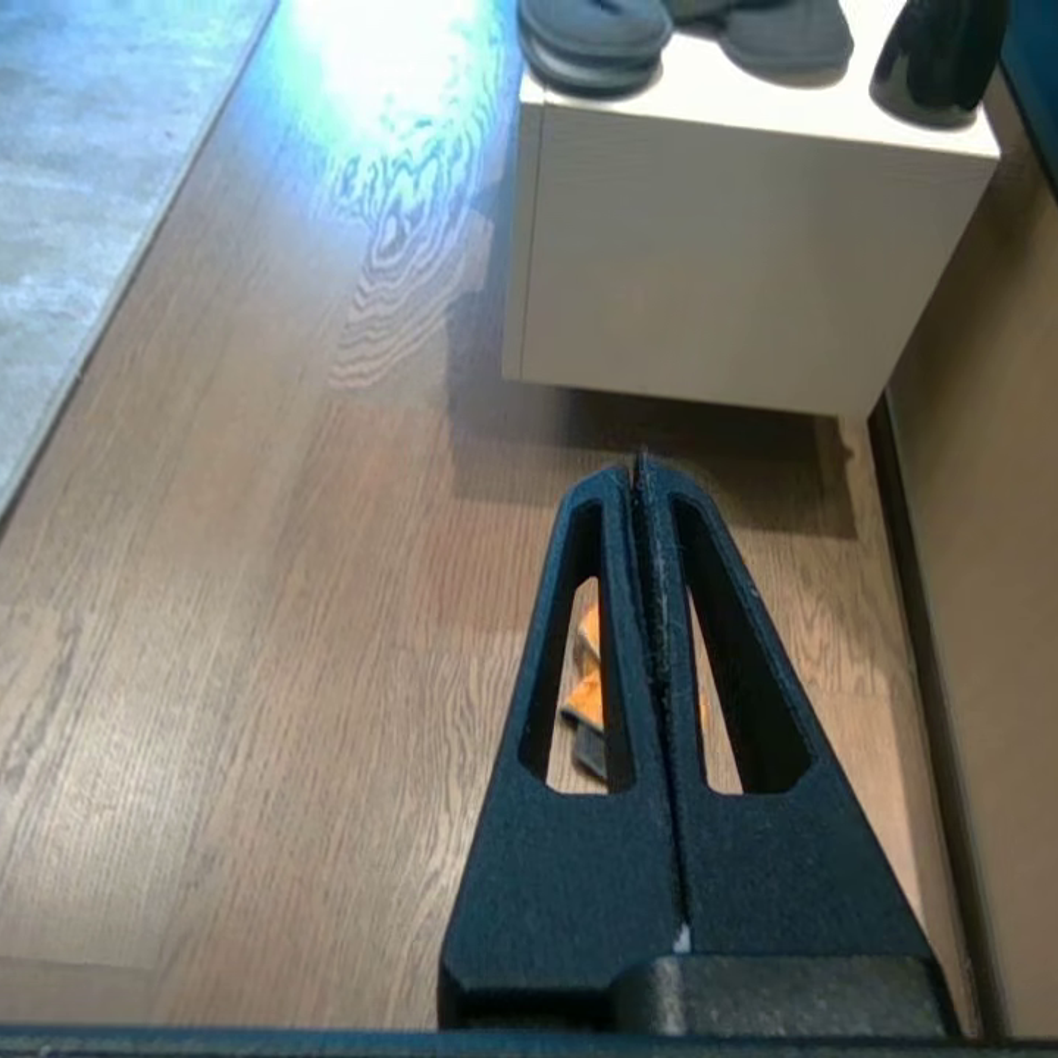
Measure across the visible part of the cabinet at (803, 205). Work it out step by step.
True size ≈ 38.1 cm
Edge pixels: (511, 171), (966, 224)
Apparent size = √((966 − 511)² + (224 − 171)²) = 458 px
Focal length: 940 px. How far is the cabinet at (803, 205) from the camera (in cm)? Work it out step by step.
Depth = focal length × true size / apparent size = 940 × 38.1 / 458 = 78.2 cm
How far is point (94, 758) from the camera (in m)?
0.789
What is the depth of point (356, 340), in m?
1.113
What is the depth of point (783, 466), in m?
1.065
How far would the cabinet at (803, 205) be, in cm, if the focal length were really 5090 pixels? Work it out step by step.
Depth = focal length × true size / apparent size = 5090 × 38.1 / 458 = 423.4 cm
